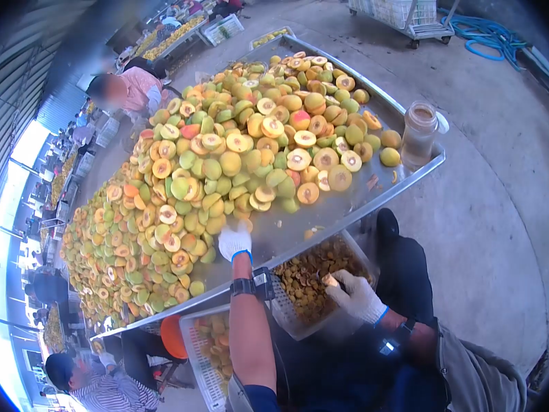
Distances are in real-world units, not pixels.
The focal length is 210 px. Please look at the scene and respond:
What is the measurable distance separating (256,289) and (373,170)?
0.45m

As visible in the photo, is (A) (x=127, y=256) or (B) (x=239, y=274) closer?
(B) (x=239, y=274)

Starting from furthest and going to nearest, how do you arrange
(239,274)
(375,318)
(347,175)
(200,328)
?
(200,328)
(347,175)
(239,274)
(375,318)

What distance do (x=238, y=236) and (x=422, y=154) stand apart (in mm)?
541

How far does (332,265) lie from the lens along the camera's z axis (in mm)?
825

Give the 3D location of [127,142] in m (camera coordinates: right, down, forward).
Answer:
(-1.181, -0.517, 1.347)

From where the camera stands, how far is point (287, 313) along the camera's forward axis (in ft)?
2.33

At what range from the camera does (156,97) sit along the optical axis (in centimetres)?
115.5

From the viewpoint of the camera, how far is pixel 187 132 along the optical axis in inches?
22.61

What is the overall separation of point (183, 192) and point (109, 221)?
0.42 m

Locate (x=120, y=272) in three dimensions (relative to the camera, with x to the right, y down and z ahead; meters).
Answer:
(-0.683, 0.286, 0.719)

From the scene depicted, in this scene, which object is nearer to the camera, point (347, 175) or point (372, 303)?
point (372, 303)

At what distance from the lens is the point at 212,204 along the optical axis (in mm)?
613

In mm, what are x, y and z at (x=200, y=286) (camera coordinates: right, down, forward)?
(-252, 271, 651)

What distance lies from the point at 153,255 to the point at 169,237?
0.348 feet

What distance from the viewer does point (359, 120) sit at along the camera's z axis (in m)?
0.56

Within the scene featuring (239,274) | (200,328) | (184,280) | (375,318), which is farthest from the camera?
(200,328)

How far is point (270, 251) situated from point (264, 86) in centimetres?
58.9

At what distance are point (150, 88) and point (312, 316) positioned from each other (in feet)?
5.46

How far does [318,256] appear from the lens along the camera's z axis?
87.6 centimetres

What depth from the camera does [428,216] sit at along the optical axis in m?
0.81

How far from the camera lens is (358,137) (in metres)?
0.55
